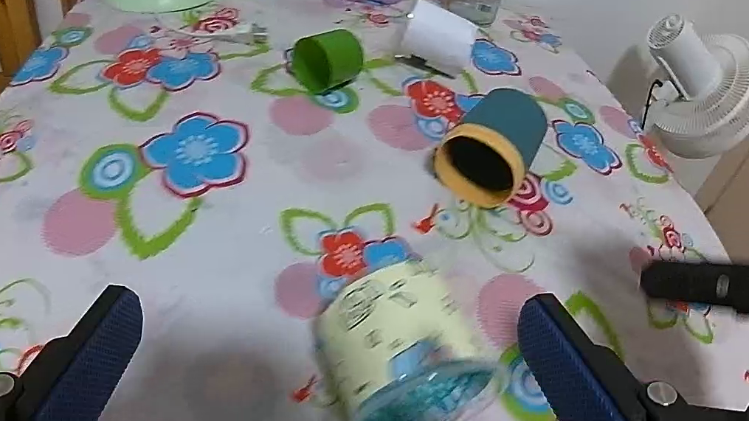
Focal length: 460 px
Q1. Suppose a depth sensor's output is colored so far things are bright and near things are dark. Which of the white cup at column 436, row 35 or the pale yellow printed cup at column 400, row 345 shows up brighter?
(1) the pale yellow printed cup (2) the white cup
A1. 2

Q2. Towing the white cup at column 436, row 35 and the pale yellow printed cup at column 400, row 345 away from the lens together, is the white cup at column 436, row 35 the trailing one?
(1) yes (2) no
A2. 2

